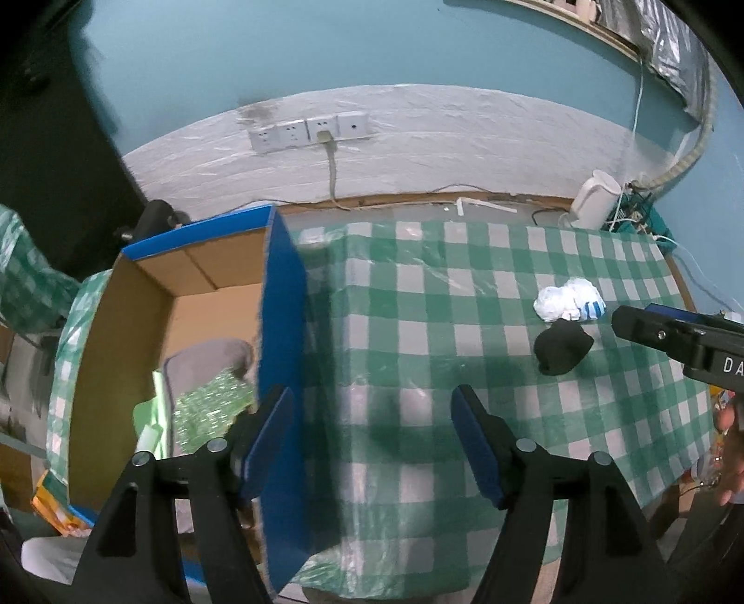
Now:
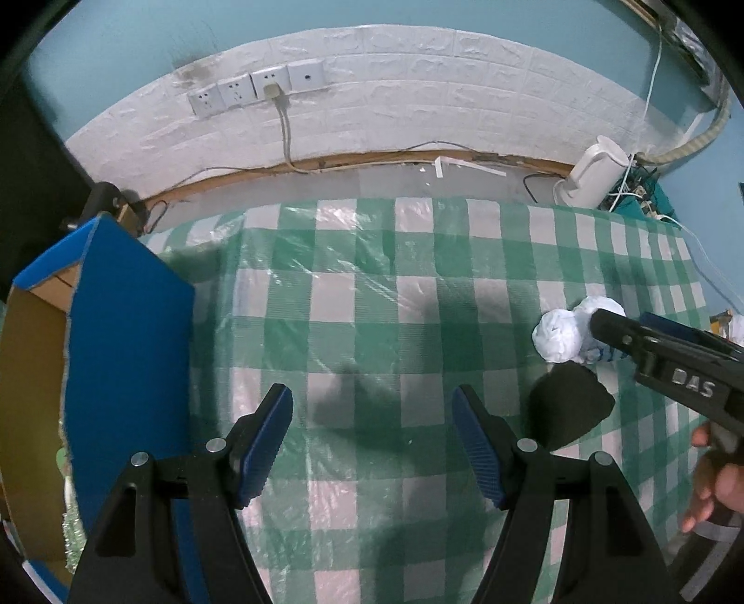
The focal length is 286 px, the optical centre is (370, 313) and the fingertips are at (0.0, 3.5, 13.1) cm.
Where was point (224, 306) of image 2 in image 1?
[337, 281]
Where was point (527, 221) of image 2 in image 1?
[527, 235]
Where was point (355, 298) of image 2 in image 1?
[423, 279]
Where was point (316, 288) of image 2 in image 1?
[399, 272]
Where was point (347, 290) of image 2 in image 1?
[418, 275]
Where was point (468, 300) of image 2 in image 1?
[491, 283]
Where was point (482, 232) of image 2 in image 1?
[497, 243]
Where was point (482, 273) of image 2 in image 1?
[499, 268]
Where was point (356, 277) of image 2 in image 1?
[423, 267]
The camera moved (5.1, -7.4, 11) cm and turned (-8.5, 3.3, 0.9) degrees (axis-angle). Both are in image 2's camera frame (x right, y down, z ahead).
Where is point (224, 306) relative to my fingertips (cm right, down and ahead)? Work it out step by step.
Match in image 1: (337, 281)
Lens distortion: too large to triangulate
Depth by eye ≈ 18.6 cm
Right of the camera ≈ -10.5 cm
Down from the camera ≈ -0.5 cm
Offset = (right, down, depth) - fingertips = (-10.5, -0.5, 18.6) - (0.0, 3.5, 13.1) = (-10.5, -4.0, 5.5) cm
Between the fingers? no
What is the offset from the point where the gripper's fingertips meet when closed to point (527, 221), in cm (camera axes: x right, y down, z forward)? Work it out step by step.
Match in image 1: (527, 235)
Lens distortion: too large to triangulate
Depth by eye ≈ 21.3 cm
Right of the camera ≈ 13.7 cm
Down from the camera ≈ -8.0 cm
Offset = (right, down, depth) - fingertips = (13.7, -8.0, 21.3) - (0.0, 3.5, 13.1) = (13.7, -11.5, 8.2) cm
Between the fingers? no
